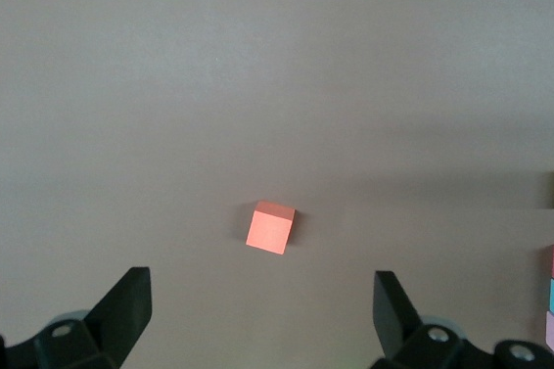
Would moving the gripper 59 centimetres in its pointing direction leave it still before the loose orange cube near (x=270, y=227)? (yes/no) No.
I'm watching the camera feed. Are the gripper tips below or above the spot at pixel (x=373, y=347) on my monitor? Above.
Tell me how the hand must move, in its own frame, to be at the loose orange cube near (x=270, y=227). 1.6 centimetres left / 10.3 centimetres down / 42.8 centimetres forward.
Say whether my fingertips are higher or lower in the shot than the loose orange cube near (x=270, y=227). Lower.
